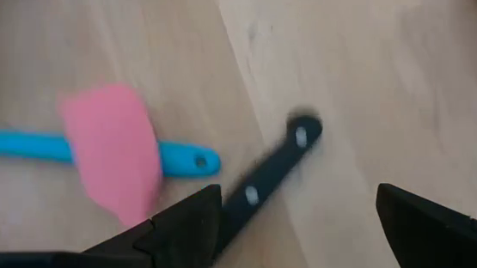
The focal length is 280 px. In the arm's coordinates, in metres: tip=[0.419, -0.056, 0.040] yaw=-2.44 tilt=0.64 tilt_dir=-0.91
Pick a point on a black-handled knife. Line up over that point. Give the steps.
Black-handled knife: at (269, 182)
Spot straight below the gripper: (289, 203)
Offset right in the image: about -0.011 m
Offset up in the image: about 0.009 m
Image right, in the arm's axes = (cos(yaw), sin(yaw)) = (cos(-2.44), sin(-2.44)) = (-0.764, -0.645)
Image up, in the arm's axes = (-sin(yaw), cos(yaw)) = (0.645, -0.764)
Move = offset right * image right + offset up * image up = -0.011 * (-0.764, -0.645) + 0.009 * (0.645, -0.764) = (0.014, 0.000) m
Target = tip + move = (0.419, -0.056) + (0.014, 0.000) = (0.433, -0.056) m
Distance to move = sqrt(0.014^2 + 0.000^2) = 0.014 m
Already lined up (within 0.02 m)? 0.014 < 0.02, so yes
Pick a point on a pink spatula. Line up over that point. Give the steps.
Pink spatula: at (113, 146)
Spot straight below the gripper: (289, 203)
Offset right in the image: about -0.087 m
Offset up in the image: about 0.025 m
Image right, in the arm's axes = (cos(yaw), sin(yaw)) = (cos(-2.44), sin(-2.44)) = (-0.764, -0.645)
Image up, in the arm's axes = (-sin(yaw), cos(yaw)) = (0.645, -0.764)
Move = offset right * image right + offset up * image up = -0.087 * (-0.764, -0.645) + 0.025 * (0.645, -0.764) = (0.083, 0.037) m
Target = tip + move = (0.419, -0.056) + (0.083, 0.037) = (0.502, -0.019) m
Distance to move = sqrt(0.083^2 + 0.037^2) = 0.091 m
Already lined up (within 0.02 m)? 0.091 >= 0.02, so no
